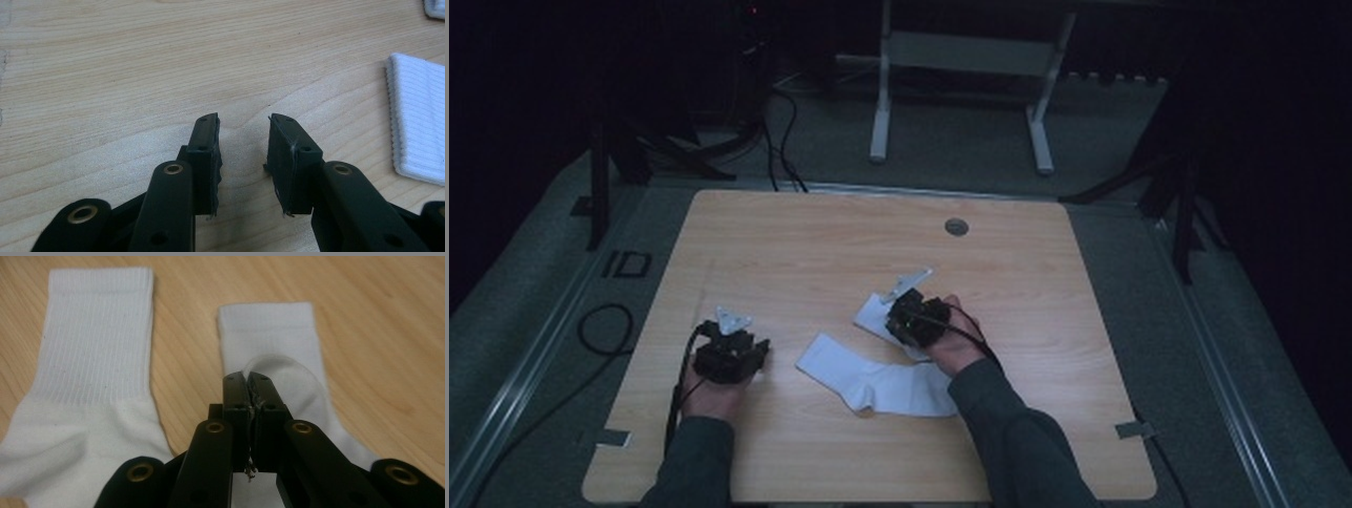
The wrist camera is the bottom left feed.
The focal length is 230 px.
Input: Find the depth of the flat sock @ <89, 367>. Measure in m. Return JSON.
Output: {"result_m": 0.149}
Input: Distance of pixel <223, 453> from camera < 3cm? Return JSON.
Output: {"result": false}
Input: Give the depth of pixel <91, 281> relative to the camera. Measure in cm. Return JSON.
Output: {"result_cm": 15.9}
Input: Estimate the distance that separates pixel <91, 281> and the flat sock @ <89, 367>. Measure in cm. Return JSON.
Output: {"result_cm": 6.3}
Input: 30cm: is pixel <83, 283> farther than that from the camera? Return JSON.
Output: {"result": false}
